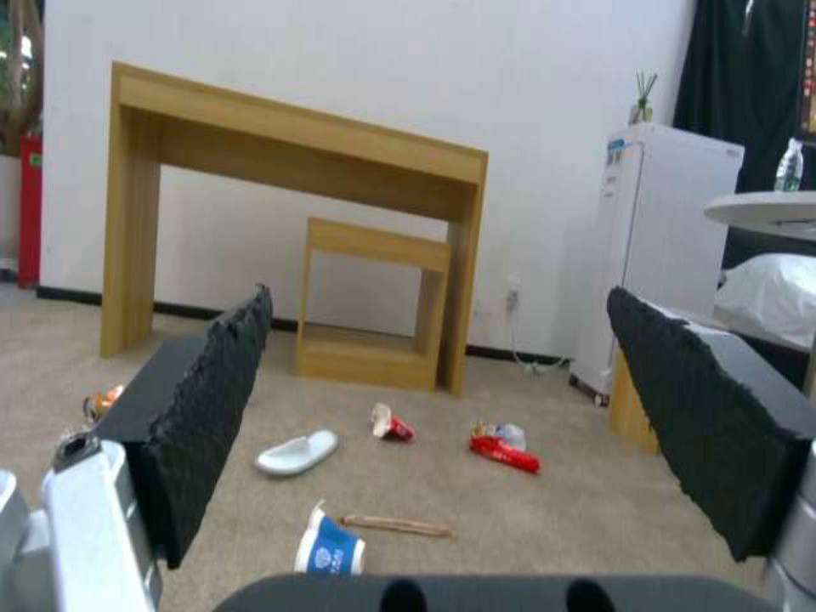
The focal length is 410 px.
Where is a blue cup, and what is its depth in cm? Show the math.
Position in the image: (330, 552)
Edge pixels: (303, 536), (365, 543)
Size in pixels = √((365 - 303)² + (543 - 536)²) = 62 px
Real size ≈ 11.5 cm
Distance from the camera = focal length · real size / size in pixels = 410 · 11.5 / 62 = 76.0 cm
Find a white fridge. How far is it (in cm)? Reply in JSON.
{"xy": [655, 247], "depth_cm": 182.5}
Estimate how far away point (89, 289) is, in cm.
191.2
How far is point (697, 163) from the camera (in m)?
1.81
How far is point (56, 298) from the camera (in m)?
1.89
